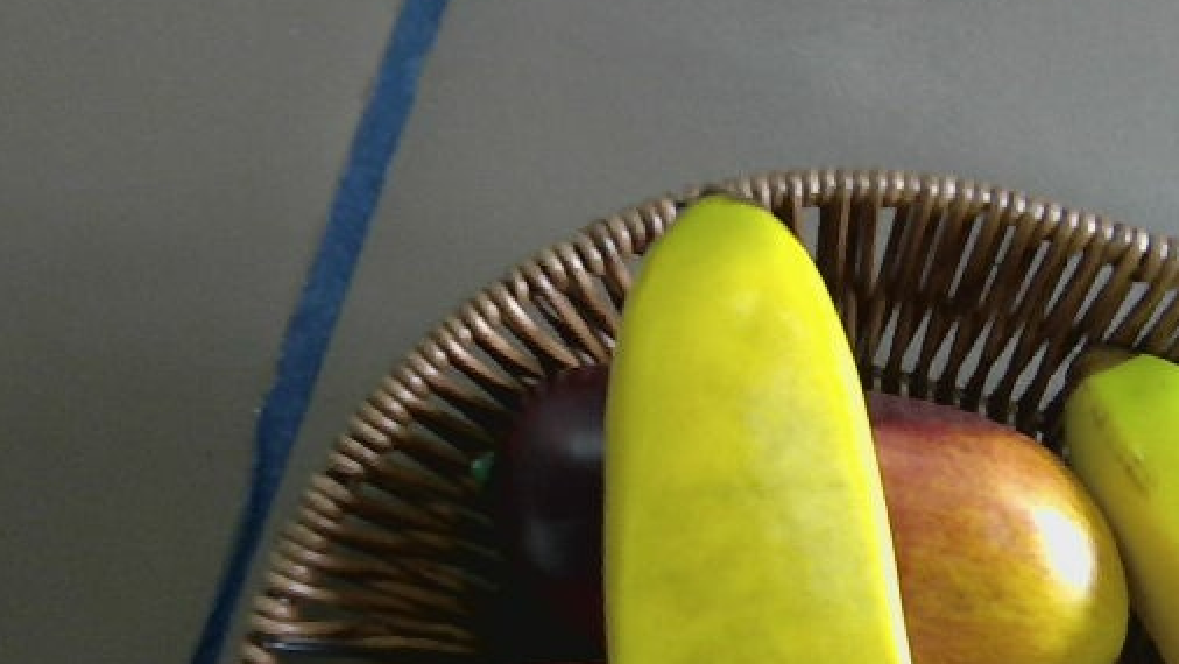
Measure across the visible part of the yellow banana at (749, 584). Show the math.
Physical size ≈ 3.2 cm
Edges: (606, 587), (895, 582)
Apparent size = √((895 - 606)² + (587 - 582)²) = 289 px
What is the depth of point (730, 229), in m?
0.141
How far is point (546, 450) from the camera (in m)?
0.191
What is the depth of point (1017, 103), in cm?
25.0
